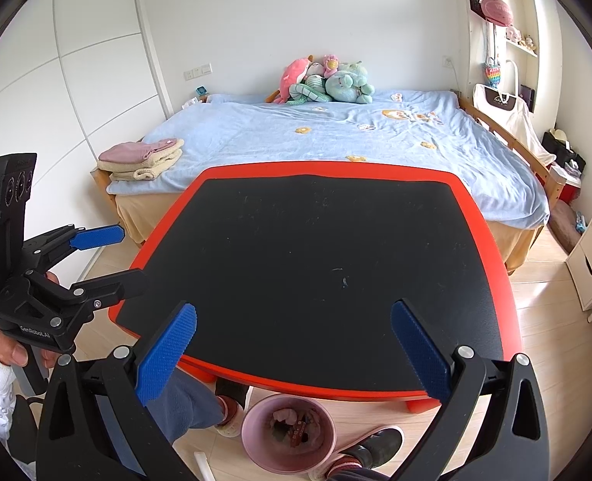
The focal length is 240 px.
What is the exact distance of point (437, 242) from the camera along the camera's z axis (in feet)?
1.199

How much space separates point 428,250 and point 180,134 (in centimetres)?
111.8

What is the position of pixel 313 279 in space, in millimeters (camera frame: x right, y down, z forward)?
(27, 59, 353)

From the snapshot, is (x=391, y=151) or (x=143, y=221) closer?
(x=391, y=151)

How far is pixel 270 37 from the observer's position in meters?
1.161

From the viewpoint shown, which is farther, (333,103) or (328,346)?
(333,103)

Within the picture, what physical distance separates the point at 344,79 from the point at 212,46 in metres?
1.058

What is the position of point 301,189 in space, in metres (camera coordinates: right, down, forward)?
(0.012, -0.112, 0.516)

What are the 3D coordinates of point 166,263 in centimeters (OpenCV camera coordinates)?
(-25.1, 4.5, 41.3)

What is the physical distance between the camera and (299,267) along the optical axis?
373 millimetres

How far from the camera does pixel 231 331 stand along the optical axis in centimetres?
30.8

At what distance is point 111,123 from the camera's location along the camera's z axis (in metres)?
1.132

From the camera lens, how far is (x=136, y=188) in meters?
0.800

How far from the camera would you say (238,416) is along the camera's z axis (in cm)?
52.4

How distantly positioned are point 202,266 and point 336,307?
0.239 meters

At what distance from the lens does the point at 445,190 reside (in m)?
0.461

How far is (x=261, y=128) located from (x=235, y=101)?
690 millimetres

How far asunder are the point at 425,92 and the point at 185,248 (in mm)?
1651

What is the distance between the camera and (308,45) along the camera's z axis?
3.852 ft

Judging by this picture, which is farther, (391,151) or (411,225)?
(391,151)

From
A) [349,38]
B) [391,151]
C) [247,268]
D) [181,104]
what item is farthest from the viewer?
[181,104]

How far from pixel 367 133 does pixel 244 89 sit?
3.803ft

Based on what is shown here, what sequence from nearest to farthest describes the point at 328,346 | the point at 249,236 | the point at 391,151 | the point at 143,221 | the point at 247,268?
the point at 328,346 → the point at 247,268 → the point at 249,236 → the point at 391,151 → the point at 143,221
